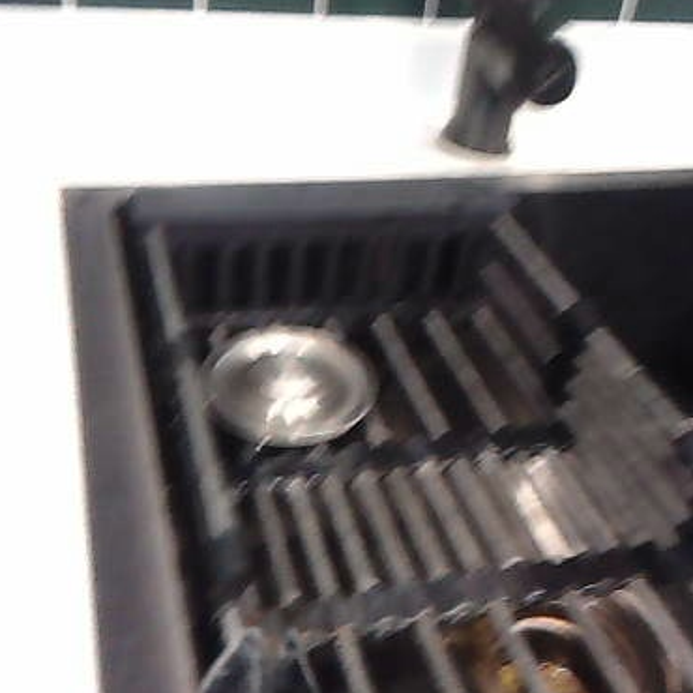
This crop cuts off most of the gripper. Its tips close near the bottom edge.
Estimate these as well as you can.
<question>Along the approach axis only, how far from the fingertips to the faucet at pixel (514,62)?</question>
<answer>approx. 0.401 metres</answer>
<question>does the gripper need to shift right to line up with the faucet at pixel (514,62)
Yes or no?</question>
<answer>yes</answer>
